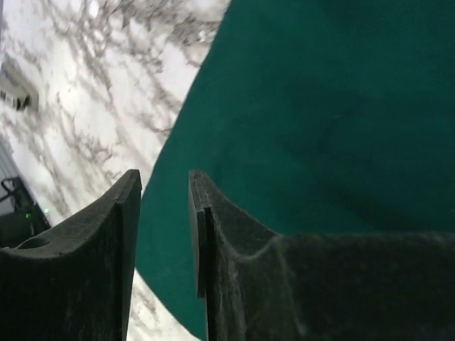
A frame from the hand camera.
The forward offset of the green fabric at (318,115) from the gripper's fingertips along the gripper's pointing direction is 2.9 centimetres.
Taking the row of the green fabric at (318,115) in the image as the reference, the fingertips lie below it.
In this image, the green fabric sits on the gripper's right.
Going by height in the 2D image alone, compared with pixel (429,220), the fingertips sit higher.
